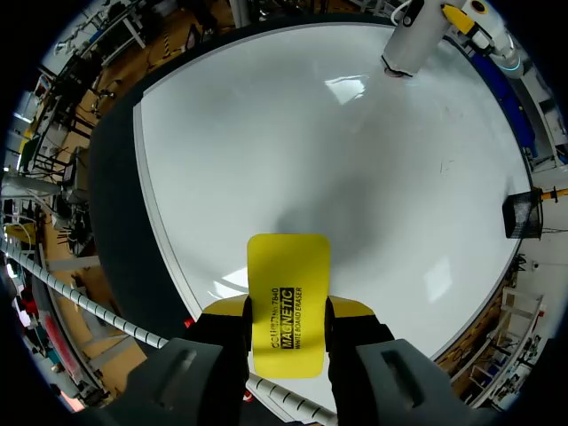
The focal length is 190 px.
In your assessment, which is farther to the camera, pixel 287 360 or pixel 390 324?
pixel 390 324

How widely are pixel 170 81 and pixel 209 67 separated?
2.58 inches

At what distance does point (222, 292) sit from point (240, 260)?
0.040 metres

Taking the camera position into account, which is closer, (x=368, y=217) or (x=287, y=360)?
(x=287, y=360)

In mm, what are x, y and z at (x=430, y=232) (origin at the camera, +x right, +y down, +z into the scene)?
(164, 18, 170)

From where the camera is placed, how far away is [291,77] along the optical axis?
18.2 cm

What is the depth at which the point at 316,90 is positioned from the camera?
180 millimetres

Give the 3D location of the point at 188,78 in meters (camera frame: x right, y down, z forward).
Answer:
(-0.143, -0.198, 0.184)

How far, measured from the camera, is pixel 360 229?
17.0 centimetres

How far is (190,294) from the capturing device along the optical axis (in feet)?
0.544

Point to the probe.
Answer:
(413, 40)

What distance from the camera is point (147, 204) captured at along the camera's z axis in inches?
6.79

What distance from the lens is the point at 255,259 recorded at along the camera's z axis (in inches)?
3.92

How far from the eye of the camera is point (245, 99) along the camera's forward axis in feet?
0.590

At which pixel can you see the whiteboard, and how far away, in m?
(267, 143), 0.176 m

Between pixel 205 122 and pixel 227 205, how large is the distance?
0.341 feet

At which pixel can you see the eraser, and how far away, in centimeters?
[286, 284], 9.5 centimeters

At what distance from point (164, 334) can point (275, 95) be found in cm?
32.0

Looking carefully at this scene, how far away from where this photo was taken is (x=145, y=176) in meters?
0.175
